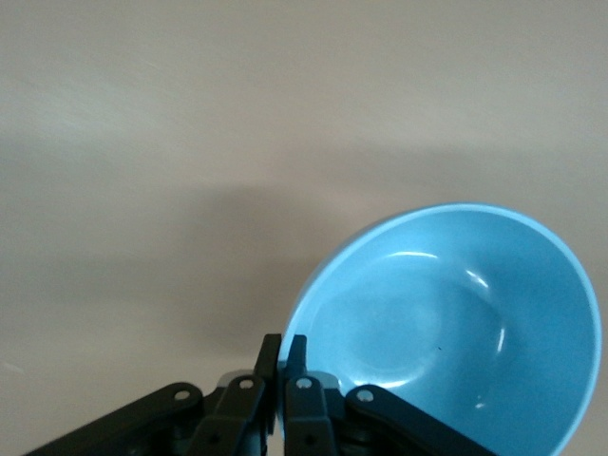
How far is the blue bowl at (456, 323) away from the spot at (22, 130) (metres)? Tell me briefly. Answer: They're about 0.30m apart.
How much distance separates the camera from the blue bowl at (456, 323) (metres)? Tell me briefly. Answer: The blue bowl at (456, 323) sits about 0.19m away.
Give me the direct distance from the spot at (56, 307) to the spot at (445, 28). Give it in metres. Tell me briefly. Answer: Roughly 0.35m.
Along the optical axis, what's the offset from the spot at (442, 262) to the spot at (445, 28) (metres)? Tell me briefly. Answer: 0.08m farther.
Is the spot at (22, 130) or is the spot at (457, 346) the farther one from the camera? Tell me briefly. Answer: It would be the spot at (22, 130).
